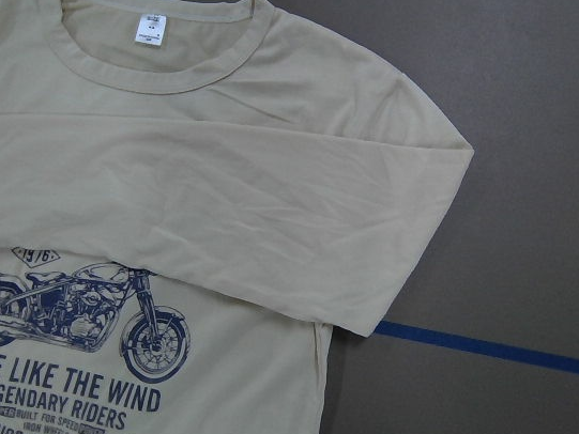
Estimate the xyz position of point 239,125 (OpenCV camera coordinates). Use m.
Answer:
(-0.039, -0.071, 0.386)

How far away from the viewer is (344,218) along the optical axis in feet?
1.20

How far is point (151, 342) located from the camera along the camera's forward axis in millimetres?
364

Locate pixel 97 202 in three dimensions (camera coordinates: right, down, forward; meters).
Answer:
(-0.145, -0.011, 0.383)

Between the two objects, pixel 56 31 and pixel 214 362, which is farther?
pixel 56 31

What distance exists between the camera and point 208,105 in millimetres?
393

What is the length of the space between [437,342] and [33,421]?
298 millimetres

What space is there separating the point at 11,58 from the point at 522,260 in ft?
1.42

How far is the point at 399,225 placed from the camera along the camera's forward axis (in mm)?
360

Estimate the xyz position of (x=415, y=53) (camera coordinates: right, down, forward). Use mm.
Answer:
(99, -128, 387)

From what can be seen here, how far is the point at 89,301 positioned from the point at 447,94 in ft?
1.03

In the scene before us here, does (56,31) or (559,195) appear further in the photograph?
(56,31)

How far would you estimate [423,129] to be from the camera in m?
0.38

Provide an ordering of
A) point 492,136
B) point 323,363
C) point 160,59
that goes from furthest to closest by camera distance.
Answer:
point 160,59, point 492,136, point 323,363

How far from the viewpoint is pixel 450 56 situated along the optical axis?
385mm

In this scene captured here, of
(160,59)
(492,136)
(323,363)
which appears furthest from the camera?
(160,59)

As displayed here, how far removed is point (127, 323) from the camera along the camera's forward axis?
1.201 feet

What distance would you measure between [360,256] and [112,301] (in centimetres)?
18.5

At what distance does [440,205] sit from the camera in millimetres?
359

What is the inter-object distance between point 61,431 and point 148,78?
27.3 cm

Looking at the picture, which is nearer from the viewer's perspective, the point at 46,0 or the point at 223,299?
the point at 223,299

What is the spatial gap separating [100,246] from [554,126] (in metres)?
0.35

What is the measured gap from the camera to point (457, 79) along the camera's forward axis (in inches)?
15.03
